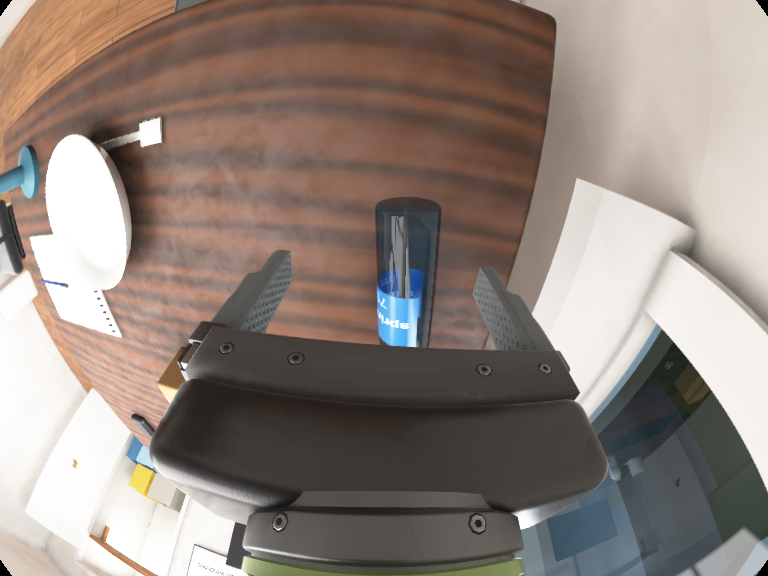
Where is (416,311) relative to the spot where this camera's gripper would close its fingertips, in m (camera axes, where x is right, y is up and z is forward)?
(0.034, -0.034, 0.136)

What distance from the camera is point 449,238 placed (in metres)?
0.32

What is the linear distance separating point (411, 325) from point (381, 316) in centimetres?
3.7

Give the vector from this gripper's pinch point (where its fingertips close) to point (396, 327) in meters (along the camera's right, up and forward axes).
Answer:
(0.013, -0.053, 0.149)

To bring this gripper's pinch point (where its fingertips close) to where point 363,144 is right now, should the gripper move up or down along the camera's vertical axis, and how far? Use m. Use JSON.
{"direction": "up", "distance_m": 0.141}

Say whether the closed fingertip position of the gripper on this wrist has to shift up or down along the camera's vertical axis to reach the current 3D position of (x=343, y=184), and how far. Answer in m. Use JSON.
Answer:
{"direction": "up", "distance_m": 0.104}

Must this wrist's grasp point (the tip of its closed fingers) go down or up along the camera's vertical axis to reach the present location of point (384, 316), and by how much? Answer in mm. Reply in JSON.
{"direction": "down", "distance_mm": 41}

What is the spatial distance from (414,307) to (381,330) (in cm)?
6.0

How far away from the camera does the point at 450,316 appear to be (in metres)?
0.38

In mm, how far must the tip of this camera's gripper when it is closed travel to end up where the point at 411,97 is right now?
202

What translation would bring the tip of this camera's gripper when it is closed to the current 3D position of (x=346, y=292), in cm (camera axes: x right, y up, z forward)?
(-4.9, -1.5, 20.2)

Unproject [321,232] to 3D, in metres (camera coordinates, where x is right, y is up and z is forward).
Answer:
(-0.073, 0.065, 0.322)

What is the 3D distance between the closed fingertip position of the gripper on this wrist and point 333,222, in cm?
17.6

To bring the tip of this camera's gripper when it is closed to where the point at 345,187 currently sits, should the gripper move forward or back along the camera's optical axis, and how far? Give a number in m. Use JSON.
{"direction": "forward", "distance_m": 0.131}

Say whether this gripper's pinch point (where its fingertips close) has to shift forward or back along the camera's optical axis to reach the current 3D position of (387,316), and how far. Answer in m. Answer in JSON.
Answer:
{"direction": "forward", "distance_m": 0.149}

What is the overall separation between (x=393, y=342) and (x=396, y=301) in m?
0.06

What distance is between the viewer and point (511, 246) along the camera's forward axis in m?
0.33

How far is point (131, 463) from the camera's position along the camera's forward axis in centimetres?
242.1

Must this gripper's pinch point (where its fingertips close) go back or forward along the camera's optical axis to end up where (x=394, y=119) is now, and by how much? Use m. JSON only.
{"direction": "forward", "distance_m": 0.091}

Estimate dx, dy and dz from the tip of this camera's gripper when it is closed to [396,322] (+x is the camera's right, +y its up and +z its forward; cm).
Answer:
(1.3, -4.7, 14.6)
